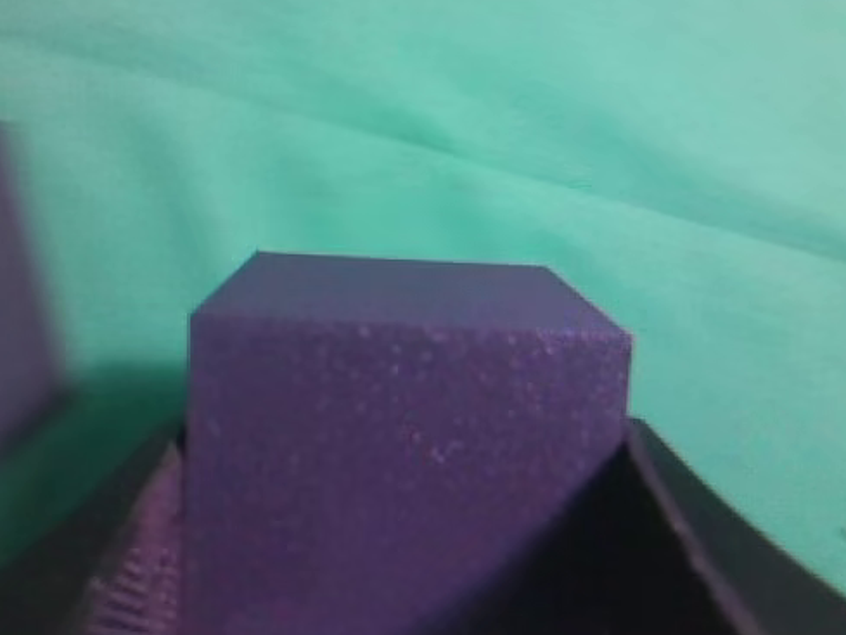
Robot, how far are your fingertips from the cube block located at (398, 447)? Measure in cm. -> 1.4 centimeters.
